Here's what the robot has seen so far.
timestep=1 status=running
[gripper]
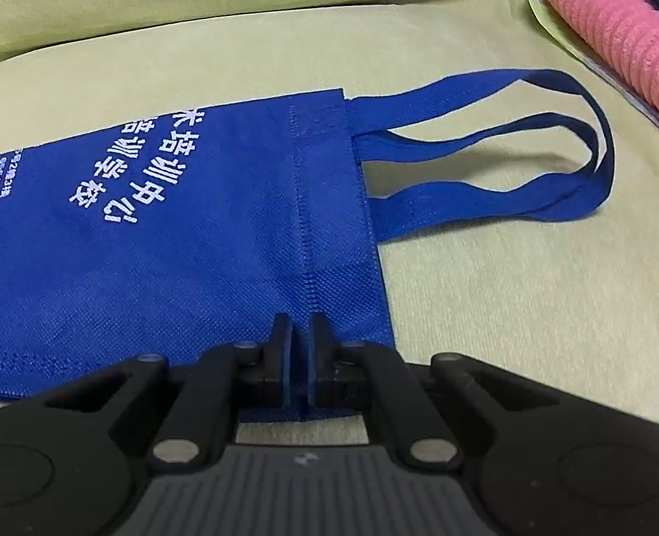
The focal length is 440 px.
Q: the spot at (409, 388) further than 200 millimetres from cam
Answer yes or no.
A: no
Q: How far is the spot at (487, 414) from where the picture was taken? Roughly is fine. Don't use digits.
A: seventy millimetres
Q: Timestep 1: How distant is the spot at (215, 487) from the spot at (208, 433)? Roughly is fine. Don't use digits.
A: thirteen millimetres
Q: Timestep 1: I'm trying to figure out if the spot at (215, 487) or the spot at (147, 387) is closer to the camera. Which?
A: the spot at (215, 487)
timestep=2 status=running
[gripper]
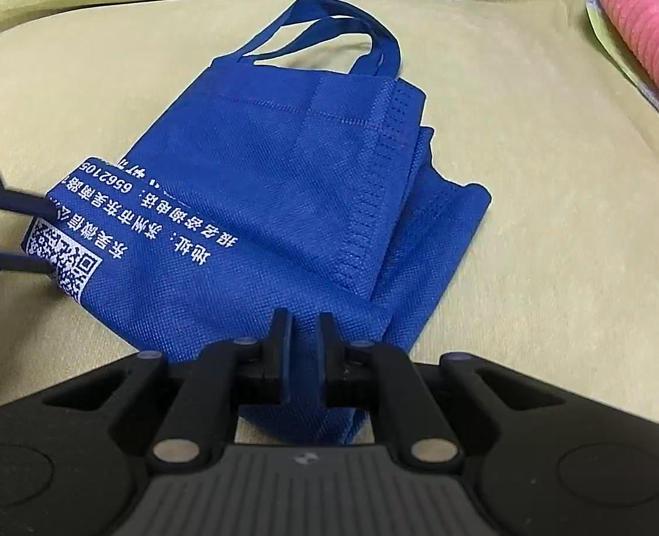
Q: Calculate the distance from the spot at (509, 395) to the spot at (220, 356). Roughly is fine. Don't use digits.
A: sixty-three millimetres
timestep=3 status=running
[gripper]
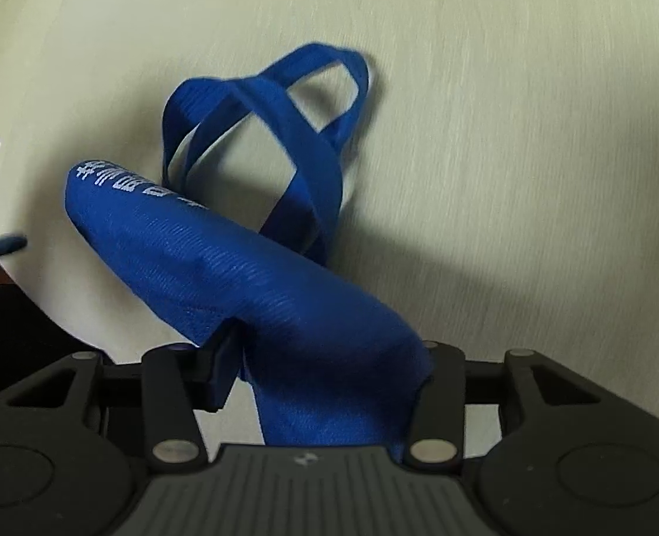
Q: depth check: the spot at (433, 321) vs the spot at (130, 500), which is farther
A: the spot at (433, 321)
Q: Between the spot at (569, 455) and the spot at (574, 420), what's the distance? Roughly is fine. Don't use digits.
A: ten millimetres
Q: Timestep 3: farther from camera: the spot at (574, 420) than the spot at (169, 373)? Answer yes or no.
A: no
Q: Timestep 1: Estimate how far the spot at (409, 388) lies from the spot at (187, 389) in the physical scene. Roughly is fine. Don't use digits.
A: forty-three millimetres
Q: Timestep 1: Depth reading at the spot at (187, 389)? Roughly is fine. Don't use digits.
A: eighty millimetres
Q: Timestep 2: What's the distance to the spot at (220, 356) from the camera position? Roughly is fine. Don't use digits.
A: ninety-seven millimetres
